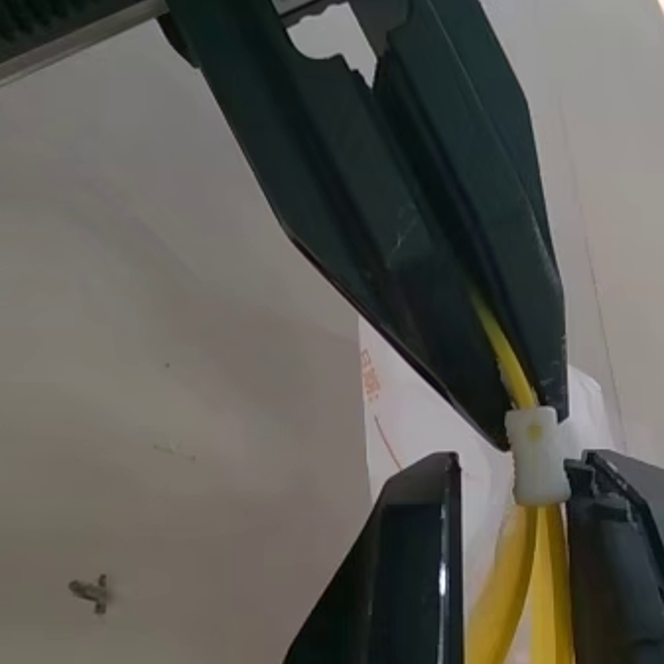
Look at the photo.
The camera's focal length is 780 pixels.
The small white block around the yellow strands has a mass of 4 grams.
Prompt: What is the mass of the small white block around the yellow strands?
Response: Its mass is 4 grams.

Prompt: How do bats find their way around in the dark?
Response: Many bats make high-pitched calls and listen for the echoes.

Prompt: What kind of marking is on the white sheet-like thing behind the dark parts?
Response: Orange printed characters

Prompt: Looking at this picture, how long is the white slider @ (534, 454)?
Response: Physically, the white slider @ (534, 454) is about 0.011 metres in length.

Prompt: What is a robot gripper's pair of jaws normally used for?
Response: It is used for grasping and holding objects.

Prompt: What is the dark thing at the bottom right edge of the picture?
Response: A black gripper finger

